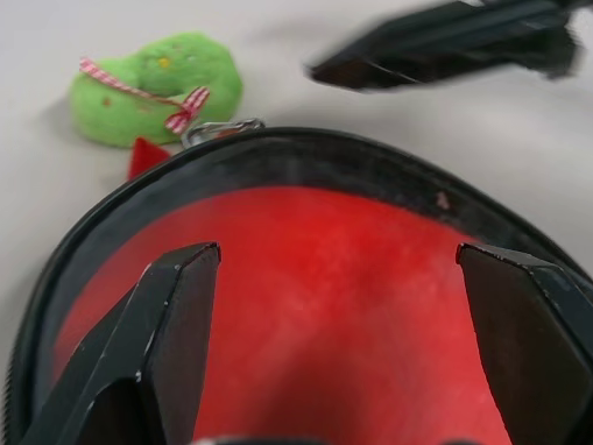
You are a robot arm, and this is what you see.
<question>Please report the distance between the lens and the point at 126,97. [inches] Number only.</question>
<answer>7.4</answer>
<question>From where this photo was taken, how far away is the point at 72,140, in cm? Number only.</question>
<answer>19.5</answer>
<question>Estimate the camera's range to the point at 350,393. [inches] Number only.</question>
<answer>4.9</answer>
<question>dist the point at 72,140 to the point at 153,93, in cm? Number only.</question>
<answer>3.9</answer>
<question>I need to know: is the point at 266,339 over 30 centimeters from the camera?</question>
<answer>Nope.</answer>
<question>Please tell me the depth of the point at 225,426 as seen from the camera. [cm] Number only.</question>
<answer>11.4</answer>
